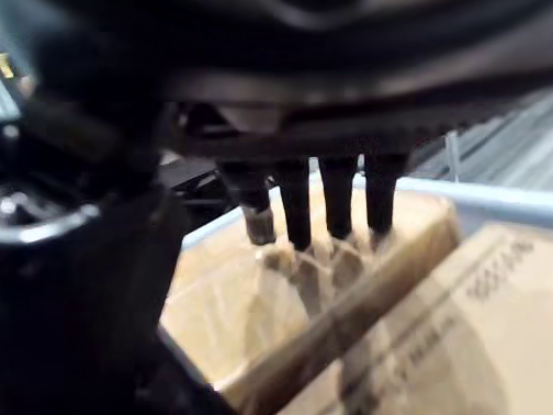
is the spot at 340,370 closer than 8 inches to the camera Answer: yes
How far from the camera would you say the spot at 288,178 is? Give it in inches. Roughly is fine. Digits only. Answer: 5
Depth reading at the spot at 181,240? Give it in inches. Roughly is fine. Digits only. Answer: 3
